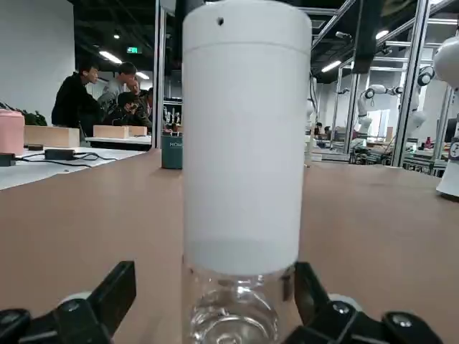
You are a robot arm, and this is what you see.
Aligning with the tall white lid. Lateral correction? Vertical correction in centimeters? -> The end effector points straight at the tall white lid after shifting 1.4 centimetres to the right and 7.5 centimetres up.
